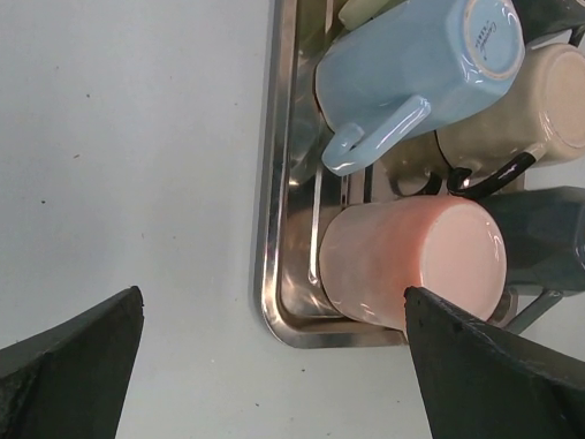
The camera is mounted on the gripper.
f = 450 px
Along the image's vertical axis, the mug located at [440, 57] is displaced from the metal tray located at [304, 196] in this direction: up.
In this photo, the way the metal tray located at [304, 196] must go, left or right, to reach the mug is right.
